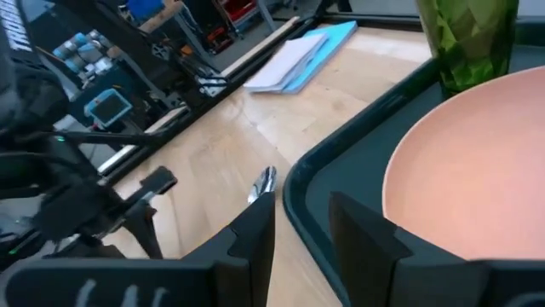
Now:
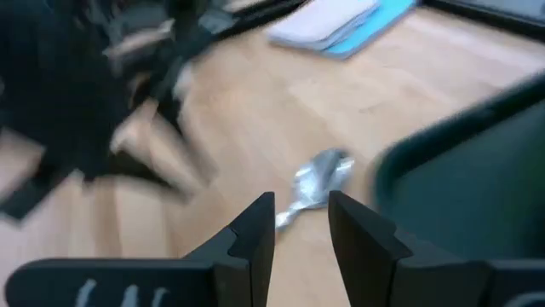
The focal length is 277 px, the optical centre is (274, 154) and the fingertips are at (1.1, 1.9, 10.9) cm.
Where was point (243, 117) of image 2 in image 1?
[227, 157]
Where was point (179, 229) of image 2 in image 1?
[184, 244]
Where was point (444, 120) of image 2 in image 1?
[344, 125]
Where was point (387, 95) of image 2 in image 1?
[323, 112]
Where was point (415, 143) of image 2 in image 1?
[317, 150]
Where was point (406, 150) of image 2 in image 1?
[309, 157]
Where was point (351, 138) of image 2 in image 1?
[290, 156]
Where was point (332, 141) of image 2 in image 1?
[278, 162]
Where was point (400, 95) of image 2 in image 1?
[331, 111]
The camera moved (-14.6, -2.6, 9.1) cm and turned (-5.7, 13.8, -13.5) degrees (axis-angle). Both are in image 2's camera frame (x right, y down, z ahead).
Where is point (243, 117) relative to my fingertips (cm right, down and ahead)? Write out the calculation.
Match in image 1: (227, 157)
Lens distortion: small
Without the rotation = (227, 157) rotated by (5.7, -13.8, 13.5) degrees = (158, 108)
Shift in x = 158 − 243 = -85 px
Pixels from centre = 158 − 274 = -116 px
Depth = (focal length × move right − pixels from centre × move ahead) / shift = (277 × (-14.6) − (-116) × 9.1) / (-85) = (-4044.2 − (-1055.6)) / (-85) = -2988.6 / (-85) = 35.2 cm
Right of the camera = (x − centre x) × depth / focal length = (243 − 274) × 35.2 / 277 = -3.9 cm
Down from the camera = (y − centre y) × depth / focal length = (117 − 154) × 35.2 / 277 = -4.7 cm
Offset = (right, down, depth) − fingertips = (-3.9, -4.7, 35.2) − (1.1, 1.9, 10.9) = (-5.0, -6.6, 24.3) cm
Between the fingers? no
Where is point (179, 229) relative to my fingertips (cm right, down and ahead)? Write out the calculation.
Match in image 1: (184, 244)
Lens distortion: small
Without the rotation = (184, 244) rotated by (5.7, -13.8, 13.5) degrees = (88, 190)
Shift in x = 88 − 179 = -91 px
Pixels from centre = 88 − 274 = -186 px
Depth = (focal length × move right − pixels from centre × move ahead) / shift = (277 × (-14.6) − (-186) × 9.1) / (-91) = (-4044.2 − (-1692.6)) / (-91) = -2351.6 / (-91) = 25.8 cm
Right of the camera = (x − centre x) × depth / focal length = (179 − 274) × 25.8 / 277 = -8.8 cm
Down from the camera = (y − centre y) × depth / focal length = (229 − 154) × 25.8 / 277 = 7.0 cm
Offset = (right, down, depth) − fingertips = (-8.8, 7.0, 25.8) − (1.1, 1.9, 10.9) = (-9.9, 5.1, 14.9) cm
Between the fingers? no
